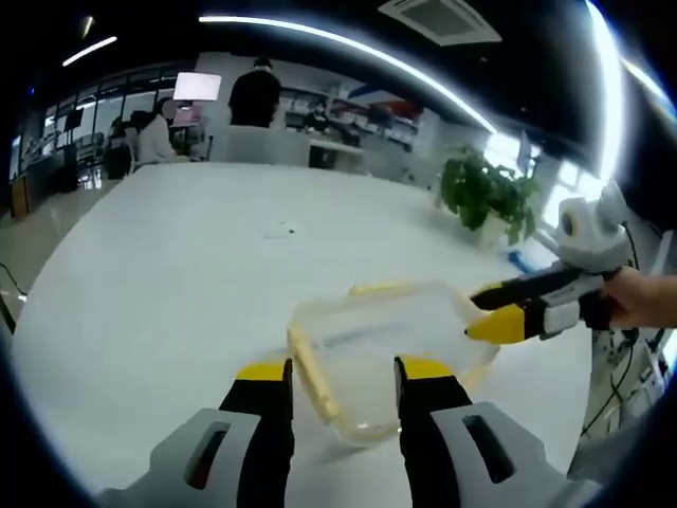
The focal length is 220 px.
In camera coordinates, the white desk at (x=180, y=275) has a depth of 9.0 inches.
The spot at (x=387, y=249) appears at a camera distance of 17.1 inches.
In camera coordinates, the spot at (x=386, y=183) has a depth of 43.0 inches.
